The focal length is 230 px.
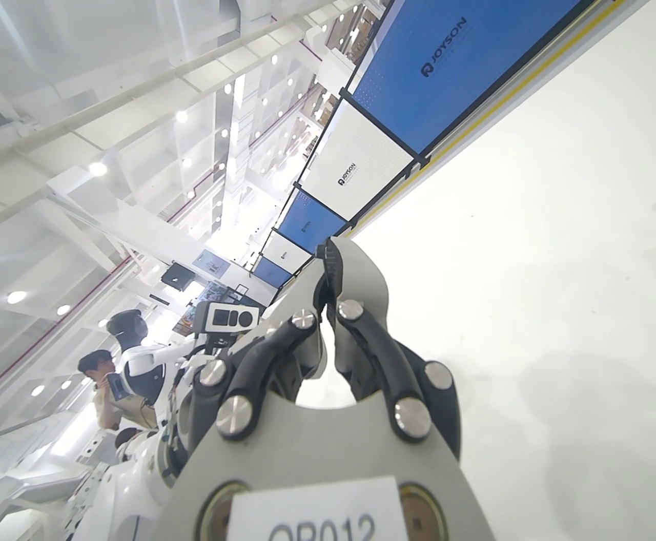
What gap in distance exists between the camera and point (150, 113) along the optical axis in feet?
9.460

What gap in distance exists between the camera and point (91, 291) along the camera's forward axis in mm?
3815

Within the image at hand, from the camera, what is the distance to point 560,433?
0.141m

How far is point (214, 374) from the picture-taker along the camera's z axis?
7.0cm

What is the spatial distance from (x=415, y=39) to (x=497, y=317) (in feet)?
5.934

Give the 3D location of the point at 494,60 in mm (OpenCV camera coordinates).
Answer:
(867, -1119, 1321)

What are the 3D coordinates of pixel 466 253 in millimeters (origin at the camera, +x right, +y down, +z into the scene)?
(157, 0, 294)

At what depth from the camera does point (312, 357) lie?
90 mm

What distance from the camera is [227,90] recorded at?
4.027 metres

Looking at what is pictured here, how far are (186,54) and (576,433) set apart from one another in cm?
497.4

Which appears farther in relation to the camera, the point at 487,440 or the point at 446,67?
the point at 446,67

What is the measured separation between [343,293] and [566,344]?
0.176m

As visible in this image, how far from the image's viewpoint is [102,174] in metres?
2.913

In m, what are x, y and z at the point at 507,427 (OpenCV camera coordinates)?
(0.117, 0.125, 0.164)

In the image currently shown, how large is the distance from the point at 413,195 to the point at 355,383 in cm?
53.1

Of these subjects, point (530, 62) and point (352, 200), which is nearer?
point (530, 62)

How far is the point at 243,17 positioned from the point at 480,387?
556.0 centimetres

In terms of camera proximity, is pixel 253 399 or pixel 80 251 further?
pixel 80 251

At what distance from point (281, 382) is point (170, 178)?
207.33 inches

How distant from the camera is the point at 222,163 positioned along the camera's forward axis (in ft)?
16.472

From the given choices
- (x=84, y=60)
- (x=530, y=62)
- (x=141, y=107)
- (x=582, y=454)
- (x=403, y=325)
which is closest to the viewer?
(x=582, y=454)

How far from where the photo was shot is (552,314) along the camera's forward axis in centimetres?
17.8

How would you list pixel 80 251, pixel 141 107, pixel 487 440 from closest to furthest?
pixel 487 440 < pixel 141 107 < pixel 80 251
